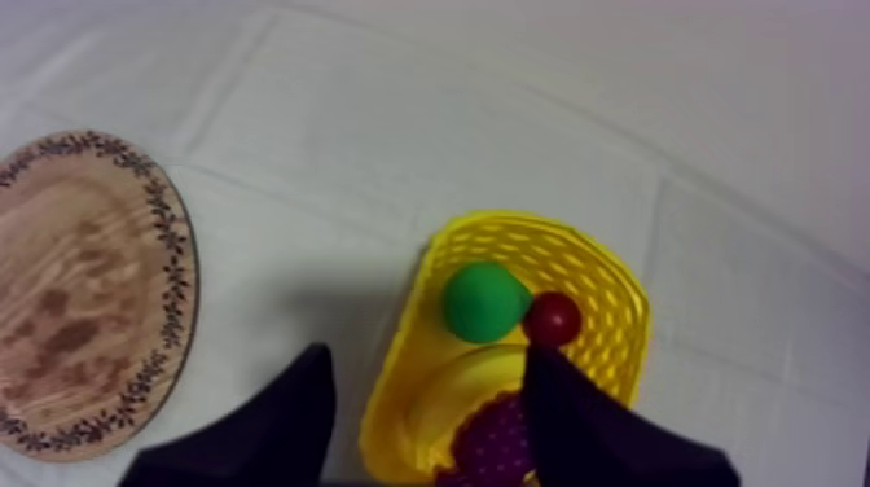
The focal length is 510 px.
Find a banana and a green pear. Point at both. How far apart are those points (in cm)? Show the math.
Banana: at (451, 387), depth ≈ 39.1 cm
Green pear: at (484, 301), depth ≈ 37.0 cm
Offset across the image ≈ 7.6 cm
Depth offset = 39.1 − 37.0 = 2.1 cm
Distance = √(offset across the image² + depth offset²) = √(7.6² + 2.1²) = 7.9 cm
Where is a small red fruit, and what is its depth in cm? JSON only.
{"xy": [554, 317], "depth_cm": 39.4}
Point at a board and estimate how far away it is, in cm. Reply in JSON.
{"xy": [78, 293], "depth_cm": 34.9}
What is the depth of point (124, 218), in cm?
37.2
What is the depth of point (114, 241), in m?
0.37
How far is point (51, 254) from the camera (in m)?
0.35
